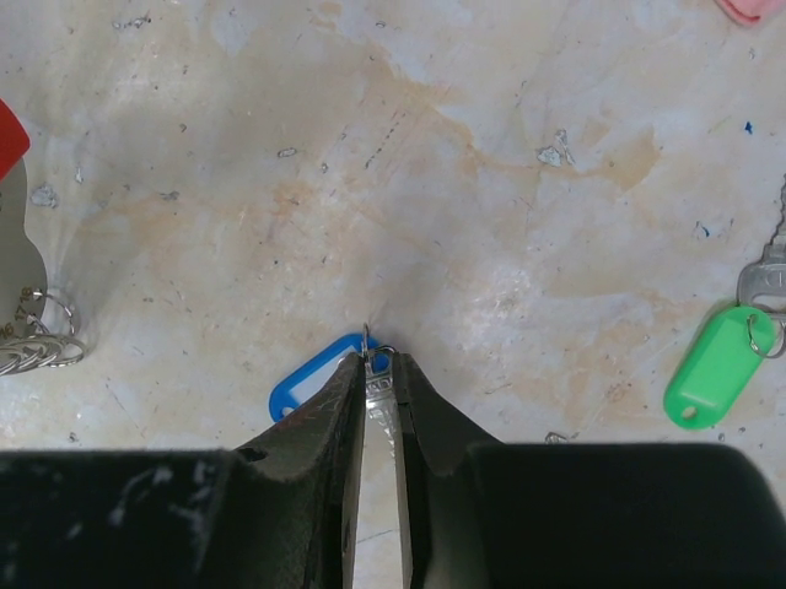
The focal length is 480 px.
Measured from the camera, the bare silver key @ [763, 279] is 16.2 cm away.
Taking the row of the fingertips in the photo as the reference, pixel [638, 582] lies below it.
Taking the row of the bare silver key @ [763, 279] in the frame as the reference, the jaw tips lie below it.
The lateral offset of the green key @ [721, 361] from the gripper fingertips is 11.7 cm to the right.
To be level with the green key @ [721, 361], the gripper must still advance 0.8 cm.
